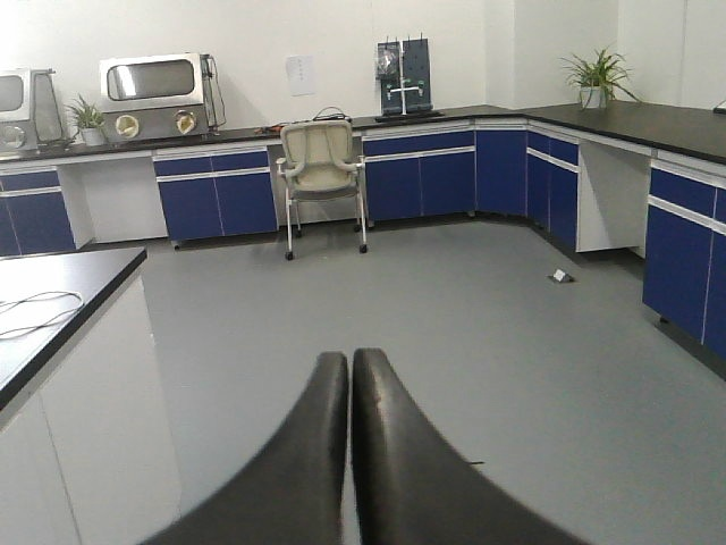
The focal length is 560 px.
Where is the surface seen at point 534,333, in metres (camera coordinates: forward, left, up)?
(2.401, -0.803, -0.365)

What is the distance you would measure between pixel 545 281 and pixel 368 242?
1324mm

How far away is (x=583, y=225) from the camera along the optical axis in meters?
3.037

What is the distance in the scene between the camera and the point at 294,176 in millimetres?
3573

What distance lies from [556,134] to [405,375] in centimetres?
182.2

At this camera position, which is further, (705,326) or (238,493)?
(705,326)

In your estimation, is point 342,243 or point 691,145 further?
point 342,243

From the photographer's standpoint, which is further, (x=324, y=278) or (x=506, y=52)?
(x=506, y=52)

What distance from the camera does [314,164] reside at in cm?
352.0

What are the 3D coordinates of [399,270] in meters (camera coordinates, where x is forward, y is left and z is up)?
(3.291, -0.305, -0.132)

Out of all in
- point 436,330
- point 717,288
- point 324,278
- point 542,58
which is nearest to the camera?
point 717,288

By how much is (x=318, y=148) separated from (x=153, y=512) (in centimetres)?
251.7

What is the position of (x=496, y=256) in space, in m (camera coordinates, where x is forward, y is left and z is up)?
(3.384, -0.900, -0.046)

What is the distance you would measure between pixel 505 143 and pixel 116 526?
10.996 ft

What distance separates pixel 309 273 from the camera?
11.125 ft

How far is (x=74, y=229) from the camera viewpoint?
4.059 meters

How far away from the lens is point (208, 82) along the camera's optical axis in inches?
165.35

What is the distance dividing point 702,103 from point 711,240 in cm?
150.6

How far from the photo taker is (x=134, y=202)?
4.300 metres

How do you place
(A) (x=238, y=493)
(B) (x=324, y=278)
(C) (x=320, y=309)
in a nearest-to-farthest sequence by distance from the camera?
(A) (x=238, y=493), (C) (x=320, y=309), (B) (x=324, y=278)

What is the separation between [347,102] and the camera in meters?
4.547

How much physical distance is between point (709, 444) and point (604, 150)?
169.2cm

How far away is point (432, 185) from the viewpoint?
4.060 meters
